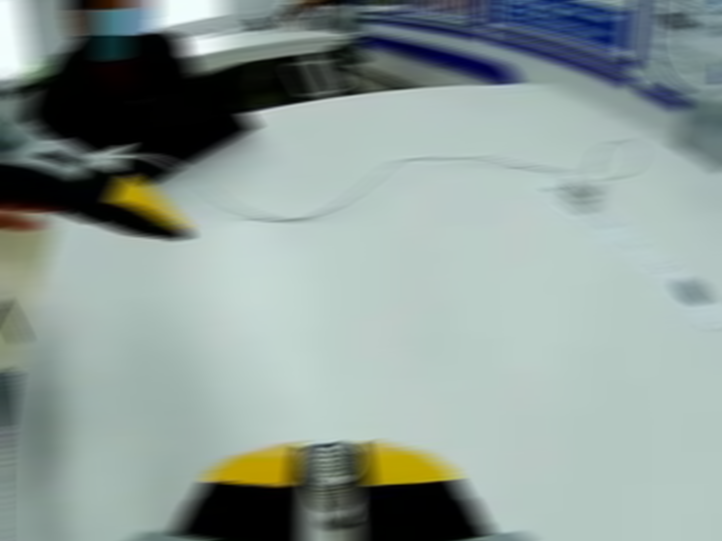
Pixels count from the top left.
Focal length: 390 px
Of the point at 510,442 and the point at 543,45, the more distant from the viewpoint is the point at 543,45.
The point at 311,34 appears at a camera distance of 2031 millimeters.
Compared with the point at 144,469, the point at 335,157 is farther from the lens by 319 millimeters.
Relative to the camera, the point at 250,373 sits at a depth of 237 millimeters.
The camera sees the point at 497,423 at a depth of 209 millimeters.
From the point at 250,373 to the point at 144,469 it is 93 millimeters.
